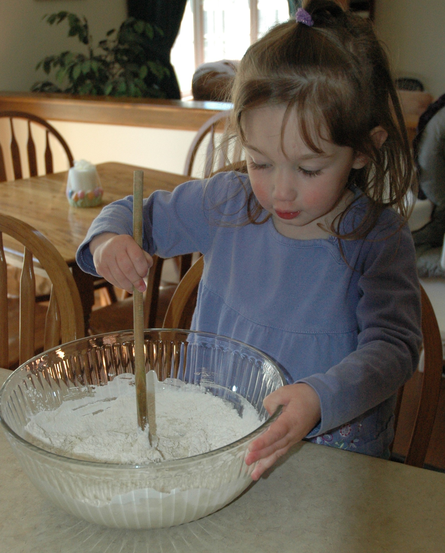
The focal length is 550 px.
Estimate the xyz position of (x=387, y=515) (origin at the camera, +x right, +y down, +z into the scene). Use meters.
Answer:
(0.16, 0.23, 0.54)

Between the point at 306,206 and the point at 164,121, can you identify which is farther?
the point at 164,121

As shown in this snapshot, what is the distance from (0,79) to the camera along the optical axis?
3.51 m

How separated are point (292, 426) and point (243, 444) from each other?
0.28ft

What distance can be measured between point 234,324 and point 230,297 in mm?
45

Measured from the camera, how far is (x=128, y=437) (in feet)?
2.02

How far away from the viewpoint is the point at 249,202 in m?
0.95

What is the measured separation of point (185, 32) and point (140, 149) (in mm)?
3439

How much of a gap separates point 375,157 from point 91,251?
1.45 ft

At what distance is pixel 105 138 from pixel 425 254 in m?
2.06

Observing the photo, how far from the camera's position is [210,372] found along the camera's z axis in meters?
0.74

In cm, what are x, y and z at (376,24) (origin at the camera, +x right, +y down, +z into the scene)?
(23, -37, 82)

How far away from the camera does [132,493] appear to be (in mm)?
473

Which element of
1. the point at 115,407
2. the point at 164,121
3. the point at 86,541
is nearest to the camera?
the point at 86,541

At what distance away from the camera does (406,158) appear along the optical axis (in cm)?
84

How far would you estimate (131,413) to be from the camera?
26.5 inches

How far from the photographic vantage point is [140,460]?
0.57 m

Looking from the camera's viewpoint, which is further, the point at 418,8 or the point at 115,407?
the point at 418,8

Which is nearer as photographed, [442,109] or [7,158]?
[442,109]

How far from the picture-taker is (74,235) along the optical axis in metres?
1.52

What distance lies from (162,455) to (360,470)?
0.21 m

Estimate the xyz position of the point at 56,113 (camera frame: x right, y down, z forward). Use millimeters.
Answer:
(-975, -954, 3250)

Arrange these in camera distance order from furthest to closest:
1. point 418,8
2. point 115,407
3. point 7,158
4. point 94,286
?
point 418,8
point 7,158
point 94,286
point 115,407
